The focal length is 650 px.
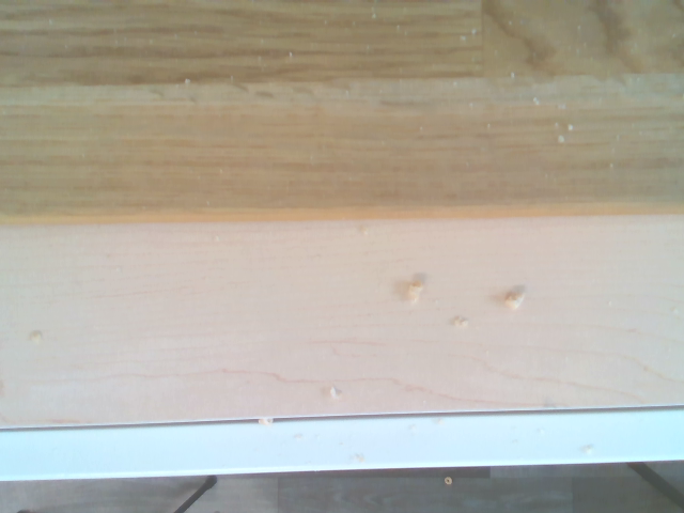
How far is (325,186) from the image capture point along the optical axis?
0.651 ft
